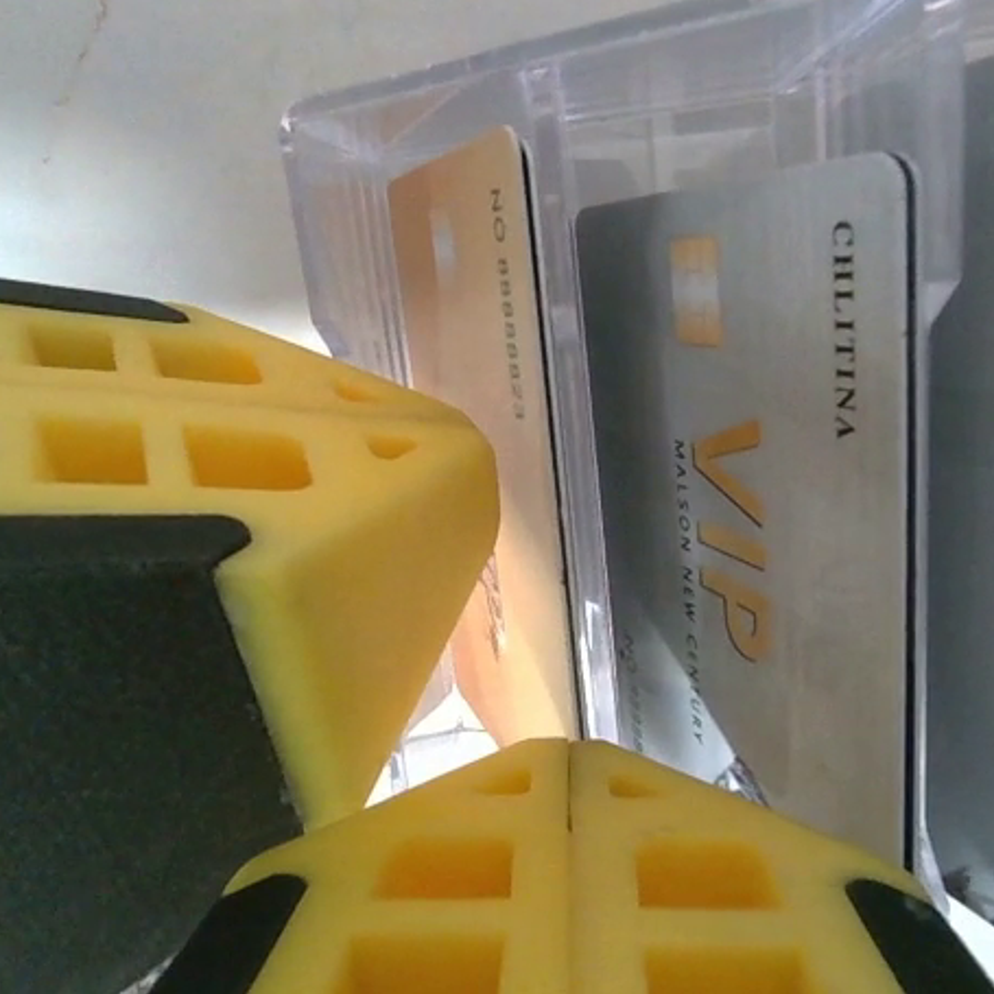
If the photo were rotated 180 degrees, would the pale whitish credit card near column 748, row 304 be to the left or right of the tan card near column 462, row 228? left
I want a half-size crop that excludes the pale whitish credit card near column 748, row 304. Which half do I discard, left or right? right
